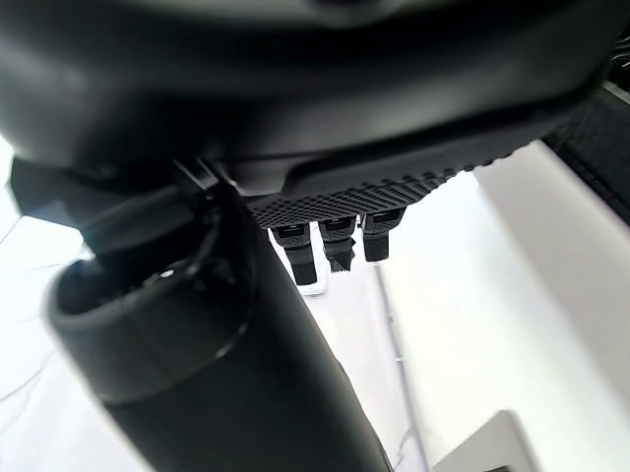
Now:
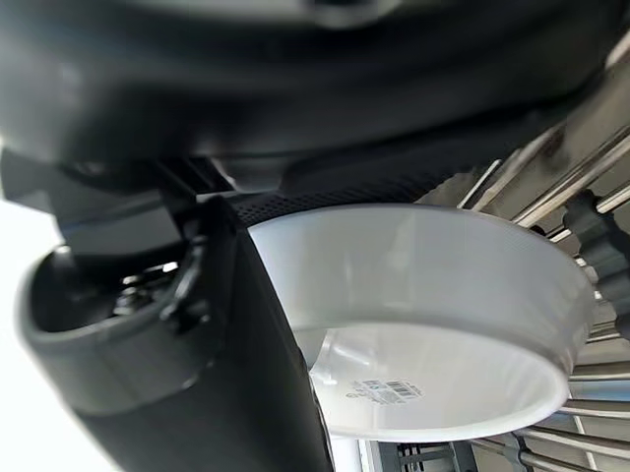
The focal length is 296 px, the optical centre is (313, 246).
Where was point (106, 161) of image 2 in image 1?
on the gripper
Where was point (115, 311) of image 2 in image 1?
on the gripper
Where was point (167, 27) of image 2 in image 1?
on the gripper
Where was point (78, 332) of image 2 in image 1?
on the gripper
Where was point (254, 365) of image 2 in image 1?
on the gripper
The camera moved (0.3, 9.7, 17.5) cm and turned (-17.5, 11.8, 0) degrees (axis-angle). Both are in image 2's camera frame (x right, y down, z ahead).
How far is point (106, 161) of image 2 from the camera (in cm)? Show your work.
In image 1: it moves with the camera, so can't triangulate
Depth ≈ 5.0 cm
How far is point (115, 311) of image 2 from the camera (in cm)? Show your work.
In image 1: it moves with the camera, so can't triangulate
Depth ≈ 5.1 cm
